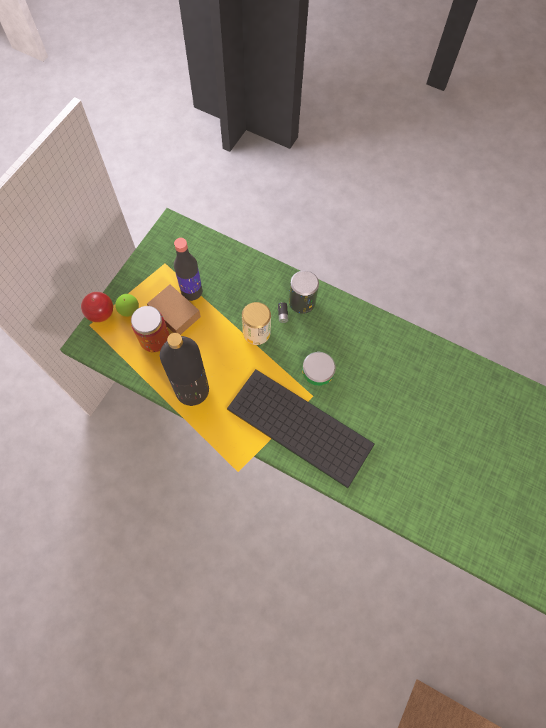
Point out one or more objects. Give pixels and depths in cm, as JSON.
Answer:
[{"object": "bottle", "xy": [185, 369], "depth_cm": 120.2}]

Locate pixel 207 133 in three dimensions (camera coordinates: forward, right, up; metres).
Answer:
(2.959, -0.350, 1.228)

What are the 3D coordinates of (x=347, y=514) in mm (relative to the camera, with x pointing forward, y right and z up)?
(2227, 298, -602)

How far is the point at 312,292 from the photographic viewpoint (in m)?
1.428

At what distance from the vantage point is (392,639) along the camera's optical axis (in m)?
2.060

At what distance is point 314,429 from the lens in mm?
1385

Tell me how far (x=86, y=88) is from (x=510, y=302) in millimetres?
2513

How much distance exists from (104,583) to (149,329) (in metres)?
1.233

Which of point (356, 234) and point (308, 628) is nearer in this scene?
point (308, 628)

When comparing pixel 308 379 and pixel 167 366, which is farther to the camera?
pixel 308 379

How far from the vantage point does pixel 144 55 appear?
3166 millimetres

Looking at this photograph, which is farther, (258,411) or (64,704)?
(64,704)

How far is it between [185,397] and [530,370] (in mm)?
1764

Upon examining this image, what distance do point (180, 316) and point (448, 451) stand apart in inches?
30.35

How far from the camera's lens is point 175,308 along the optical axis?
4.853ft

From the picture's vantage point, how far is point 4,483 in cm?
224.8

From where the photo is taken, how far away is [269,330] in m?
1.448

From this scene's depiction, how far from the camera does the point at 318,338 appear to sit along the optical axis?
4.918 feet
